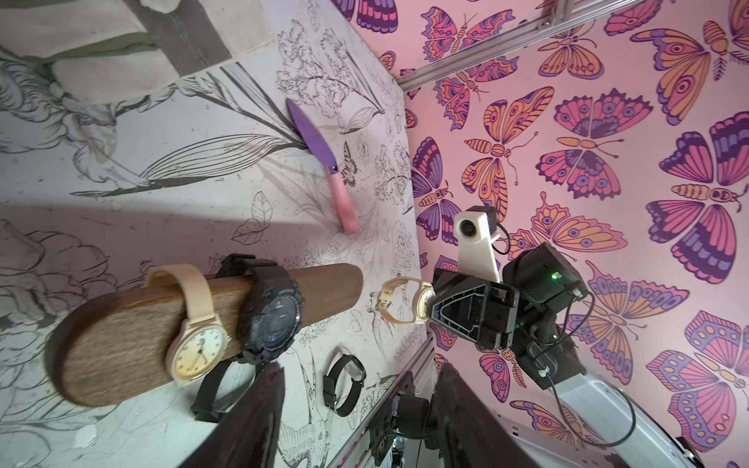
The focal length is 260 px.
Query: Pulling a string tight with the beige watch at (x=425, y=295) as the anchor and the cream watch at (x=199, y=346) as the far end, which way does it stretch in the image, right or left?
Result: Left
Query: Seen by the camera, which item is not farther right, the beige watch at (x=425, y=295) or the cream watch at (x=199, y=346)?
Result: The cream watch
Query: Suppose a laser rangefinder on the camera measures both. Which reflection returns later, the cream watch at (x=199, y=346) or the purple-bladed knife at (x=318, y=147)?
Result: The purple-bladed knife
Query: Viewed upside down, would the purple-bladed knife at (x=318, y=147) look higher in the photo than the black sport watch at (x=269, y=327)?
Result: No
